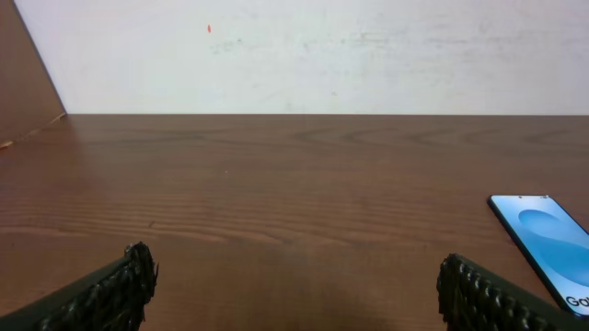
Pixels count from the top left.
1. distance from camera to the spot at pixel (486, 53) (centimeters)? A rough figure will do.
approx. 54 cm
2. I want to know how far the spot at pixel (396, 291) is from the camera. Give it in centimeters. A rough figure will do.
approx. 27 cm
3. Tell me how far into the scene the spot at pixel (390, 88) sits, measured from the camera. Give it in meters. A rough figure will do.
approx. 0.58 m
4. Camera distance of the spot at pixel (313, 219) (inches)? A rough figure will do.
approx. 14 in
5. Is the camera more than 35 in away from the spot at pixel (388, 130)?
no
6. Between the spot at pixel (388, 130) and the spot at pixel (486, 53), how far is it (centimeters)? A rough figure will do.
approx. 22 cm
